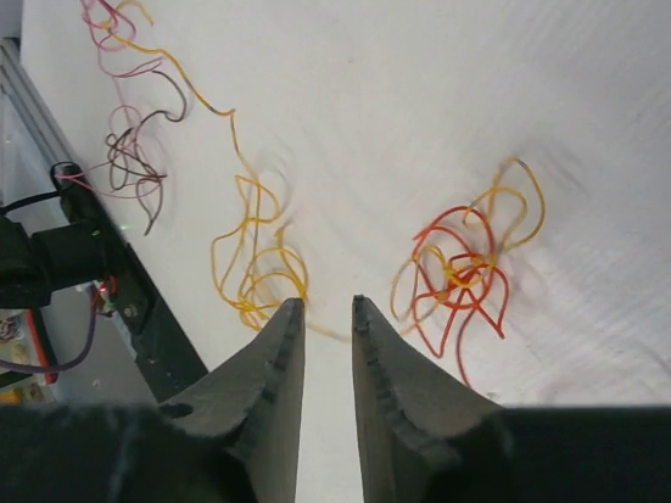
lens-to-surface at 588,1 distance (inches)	7.4
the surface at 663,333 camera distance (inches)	7.9
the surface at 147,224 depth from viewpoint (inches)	18.8
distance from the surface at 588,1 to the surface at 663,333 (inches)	5.0
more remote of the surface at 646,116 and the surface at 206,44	surface at 206,44
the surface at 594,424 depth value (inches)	1.3
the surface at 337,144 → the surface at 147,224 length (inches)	10.1
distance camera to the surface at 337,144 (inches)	11.4
